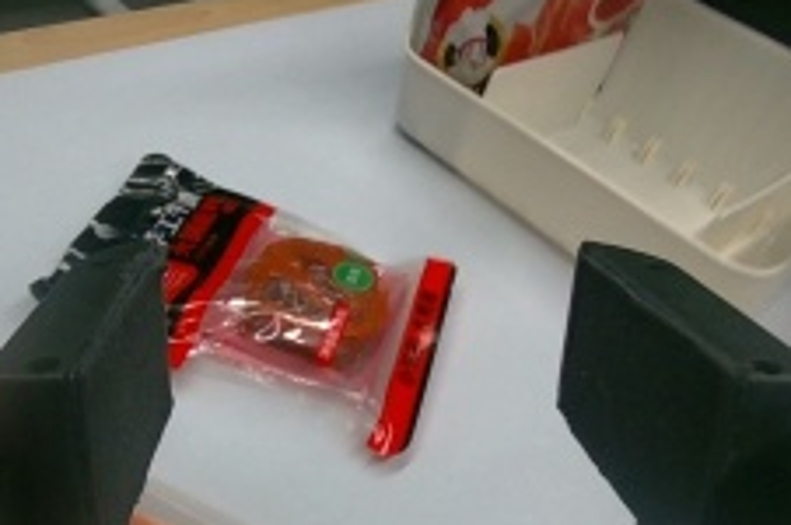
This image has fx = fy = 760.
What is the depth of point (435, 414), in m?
0.30
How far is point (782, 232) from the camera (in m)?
0.40
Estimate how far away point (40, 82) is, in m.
0.41
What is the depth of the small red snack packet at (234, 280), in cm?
32.2
